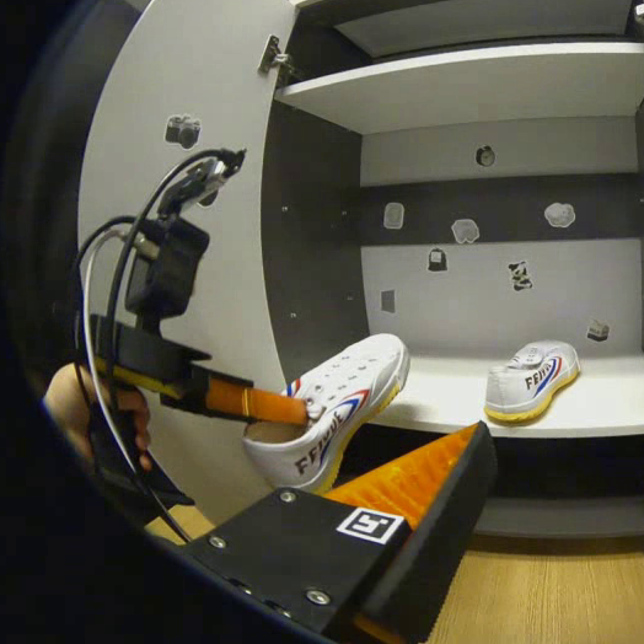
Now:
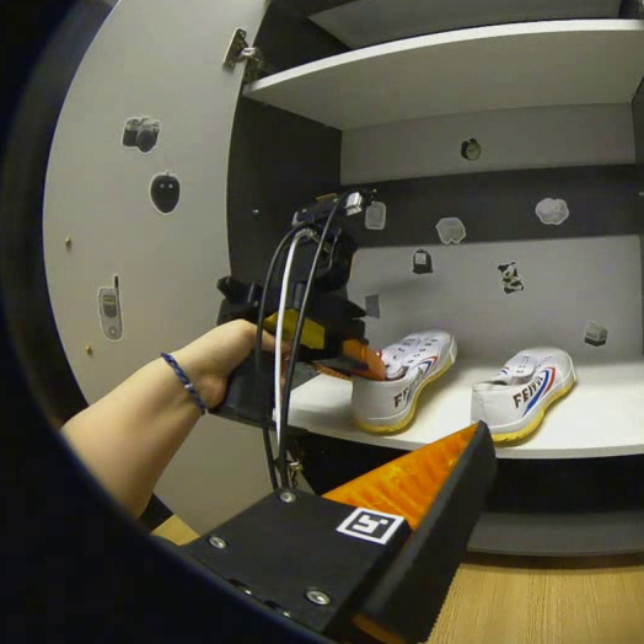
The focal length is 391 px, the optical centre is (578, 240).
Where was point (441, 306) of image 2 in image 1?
[455, 301]
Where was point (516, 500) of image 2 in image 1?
[521, 484]
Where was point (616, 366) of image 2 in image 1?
[617, 360]
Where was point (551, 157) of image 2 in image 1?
[559, 165]
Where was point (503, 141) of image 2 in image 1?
[515, 150]
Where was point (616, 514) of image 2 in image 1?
[615, 498]
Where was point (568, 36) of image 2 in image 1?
[580, 57]
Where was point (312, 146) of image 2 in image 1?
[336, 149]
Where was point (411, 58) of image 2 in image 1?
[436, 73]
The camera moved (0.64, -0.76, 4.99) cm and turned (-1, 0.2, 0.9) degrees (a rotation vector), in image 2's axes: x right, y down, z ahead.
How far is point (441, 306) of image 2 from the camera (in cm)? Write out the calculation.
Match in image 1: (455, 301)
Lens distortion: too large to triangulate
Depth by eye ≈ 59.4 cm
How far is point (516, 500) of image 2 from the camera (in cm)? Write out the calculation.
Match in image 1: (521, 484)
Lens distortion: too large to triangulate
Depth by eye ≈ 44.8 cm
